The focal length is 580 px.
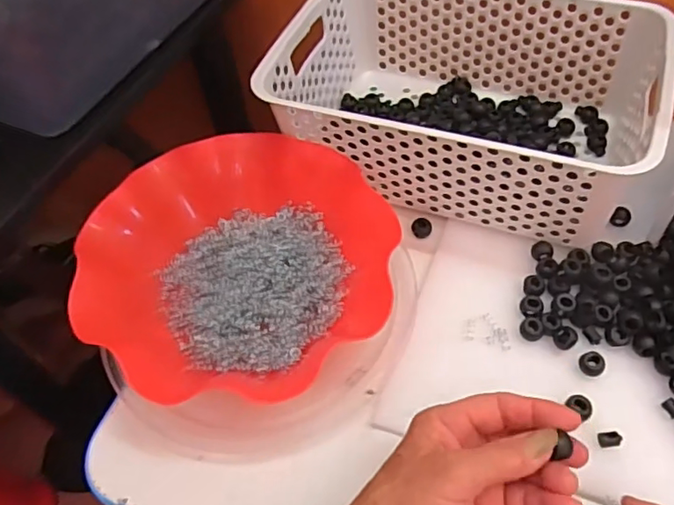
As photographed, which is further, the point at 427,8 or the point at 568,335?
the point at 427,8

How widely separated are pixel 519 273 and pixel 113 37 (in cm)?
36.7

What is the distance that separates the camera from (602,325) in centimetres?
41.9

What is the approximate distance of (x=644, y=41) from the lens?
0.472 metres

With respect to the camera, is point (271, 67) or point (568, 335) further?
point (271, 67)

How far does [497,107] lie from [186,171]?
30.4 cm

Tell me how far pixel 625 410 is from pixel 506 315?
0.104 meters

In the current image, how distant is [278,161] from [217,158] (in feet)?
0.168

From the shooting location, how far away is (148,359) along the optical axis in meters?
0.383

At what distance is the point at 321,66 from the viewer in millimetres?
556

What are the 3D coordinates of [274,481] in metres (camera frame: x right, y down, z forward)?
(-0.041, 0.153, 0.392)

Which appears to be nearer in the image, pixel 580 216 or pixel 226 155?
pixel 580 216

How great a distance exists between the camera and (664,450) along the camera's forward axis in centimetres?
36.6

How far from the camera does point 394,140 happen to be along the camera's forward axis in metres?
0.435

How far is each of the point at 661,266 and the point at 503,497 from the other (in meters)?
0.220

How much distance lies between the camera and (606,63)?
0.513 m

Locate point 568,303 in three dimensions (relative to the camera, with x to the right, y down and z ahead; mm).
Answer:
(171, 38, 414)

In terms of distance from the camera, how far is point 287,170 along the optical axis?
0.490 meters

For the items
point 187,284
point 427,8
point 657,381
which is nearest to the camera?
point 657,381

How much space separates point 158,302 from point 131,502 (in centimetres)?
14.2

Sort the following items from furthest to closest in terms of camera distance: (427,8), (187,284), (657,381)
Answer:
(427,8) > (187,284) > (657,381)

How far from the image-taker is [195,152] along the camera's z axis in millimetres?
486

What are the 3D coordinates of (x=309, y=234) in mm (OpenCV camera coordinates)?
(-22, -15, 476)
